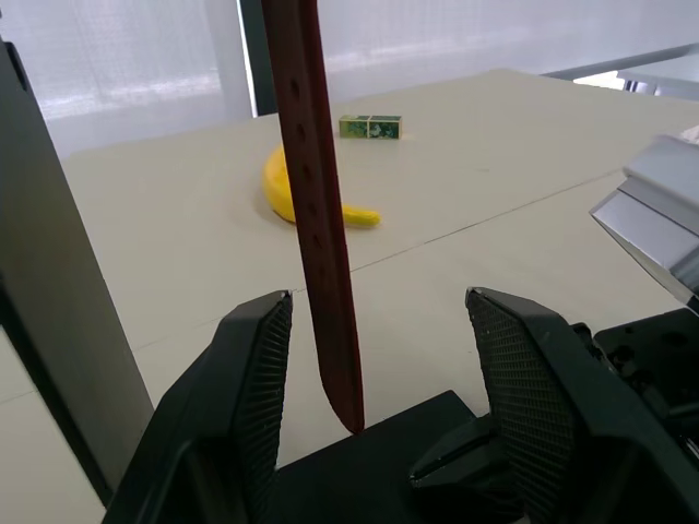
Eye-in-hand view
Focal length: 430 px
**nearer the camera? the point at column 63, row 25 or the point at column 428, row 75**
The point at column 63, row 25, I think.

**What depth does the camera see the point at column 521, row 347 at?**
7.2 centimetres or so.

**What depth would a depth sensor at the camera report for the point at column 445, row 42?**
Looks like 81.8 centimetres.

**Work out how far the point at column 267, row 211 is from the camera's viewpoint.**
Roughly 38.3 centimetres from the viewpoint.

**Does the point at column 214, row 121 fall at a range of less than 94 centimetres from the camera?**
yes

